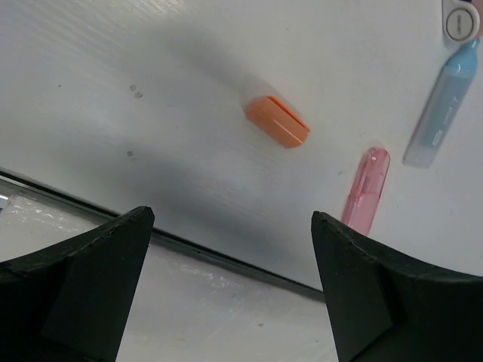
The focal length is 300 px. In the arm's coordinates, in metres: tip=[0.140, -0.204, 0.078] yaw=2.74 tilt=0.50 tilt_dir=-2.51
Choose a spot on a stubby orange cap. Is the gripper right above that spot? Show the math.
Stubby orange cap: at (267, 112)
Where the gripper would land: (207, 164)
Error right in the image ≈ 0.038 m
Error up in the image ≈ 0.038 m
Image right, in the arm's axes = (cos(yaw), sin(yaw)) = (cos(2.74), sin(2.74)) = (-0.920, 0.391)
Image up, in the arm's axes = (-sin(yaw), cos(yaw)) = (-0.391, -0.920)
Move = error right × image right + error up × image up = 0.038 × (-0.920, 0.391) + 0.038 × (-0.391, -0.920) = (-0.050, -0.020) m
Target = tip + move = (0.140, -0.204) + (-0.050, -0.020) = (0.090, -0.224) m
Distance to move = √((-0.050)² + (-0.020)²) = 0.054 m
Lined up (within 0.02 m)? 0.054 ≥ 0.02, so no
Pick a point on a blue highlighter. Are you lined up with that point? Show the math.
Blue highlighter: at (458, 72)
Where the gripper would land: (207, 164)
Error right in the image ≈ 0.182 m
Error up in the image ≈ 0.059 m
Image right, in the arm's axes = (cos(yaw), sin(yaw)) = (cos(2.74), sin(2.74)) = (-0.920, 0.391)
Image up, in the arm's axes = (-sin(yaw), cos(yaw)) = (-0.391, -0.920)
Move = error right × image right + error up × image up = 0.182 × (-0.920, 0.391) + 0.059 × (-0.391, -0.920) = (-0.191, 0.017) m
Target = tip + move = (0.140, -0.204) + (-0.191, 0.017) = (-0.051, -0.187) m
Distance to move = √((-0.191)² + 0.017²) = 0.192 m
Lined up (within 0.02 m)? 0.192 ≥ 0.02, so no
